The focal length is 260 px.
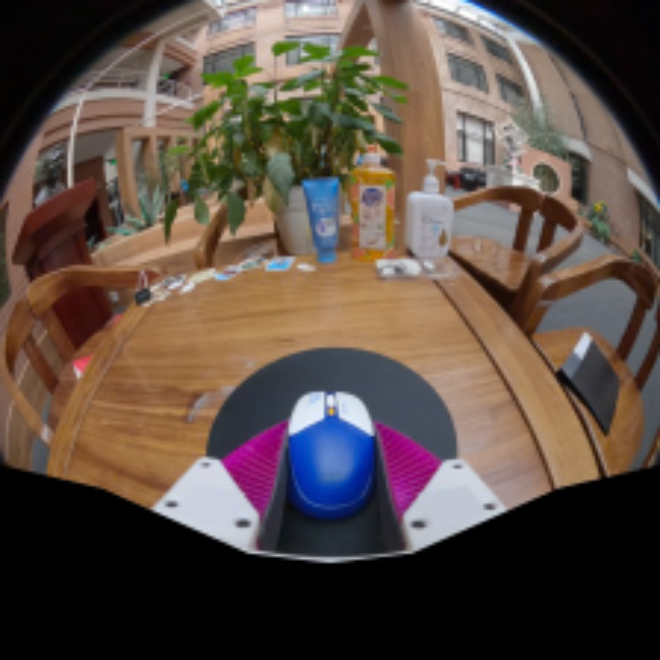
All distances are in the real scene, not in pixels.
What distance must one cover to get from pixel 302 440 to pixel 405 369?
149 millimetres

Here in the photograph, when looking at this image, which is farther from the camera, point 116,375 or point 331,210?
point 331,210

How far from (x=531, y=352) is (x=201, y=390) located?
1.296 feet

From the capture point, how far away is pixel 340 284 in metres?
0.41

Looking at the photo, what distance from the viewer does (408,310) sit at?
34.0cm

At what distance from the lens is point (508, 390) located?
0.711 feet

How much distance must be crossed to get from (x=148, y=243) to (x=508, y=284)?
2457mm

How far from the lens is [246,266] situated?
1.635 ft

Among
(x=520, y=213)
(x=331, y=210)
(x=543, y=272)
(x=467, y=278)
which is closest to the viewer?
(x=467, y=278)

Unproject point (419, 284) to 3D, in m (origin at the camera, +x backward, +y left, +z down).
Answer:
(-0.398, -0.145, -0.073)

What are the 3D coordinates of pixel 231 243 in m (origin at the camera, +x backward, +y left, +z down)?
(-1.372, 0.579, -0.503)

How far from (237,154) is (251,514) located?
3.022 feet

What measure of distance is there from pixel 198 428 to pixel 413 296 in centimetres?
32.9

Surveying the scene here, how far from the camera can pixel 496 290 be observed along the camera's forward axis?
0.74 meters

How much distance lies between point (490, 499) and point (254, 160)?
0.88 meters

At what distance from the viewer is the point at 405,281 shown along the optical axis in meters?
0.41

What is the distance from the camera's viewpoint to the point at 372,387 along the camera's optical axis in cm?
23.7

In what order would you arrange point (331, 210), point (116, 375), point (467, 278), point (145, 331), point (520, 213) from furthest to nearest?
1. point (520, 213)
2. point (331, 210)
3. point (467, 278)
4. point (145, 331)
5. point (116, 375)

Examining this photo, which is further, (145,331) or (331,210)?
(331,210)

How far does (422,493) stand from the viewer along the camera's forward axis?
0.08m

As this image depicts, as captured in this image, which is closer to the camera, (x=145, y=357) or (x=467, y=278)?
(x=145, y=357)

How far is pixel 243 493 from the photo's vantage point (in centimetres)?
7.9

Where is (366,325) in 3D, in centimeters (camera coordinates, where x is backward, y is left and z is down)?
(-32.0, -4.5, -0.5)
